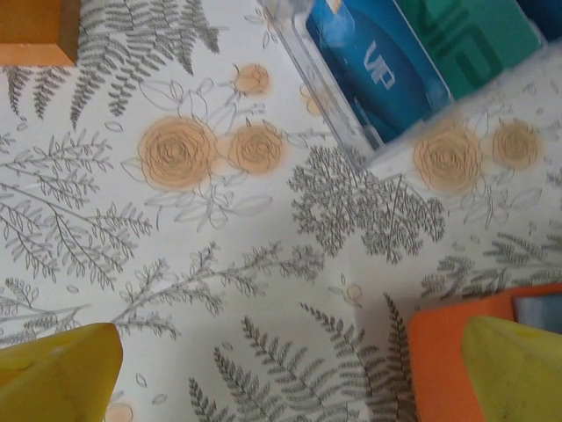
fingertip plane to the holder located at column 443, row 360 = 37 millimeters
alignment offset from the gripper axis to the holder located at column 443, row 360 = right 69 millimeters and down 53 millimeters
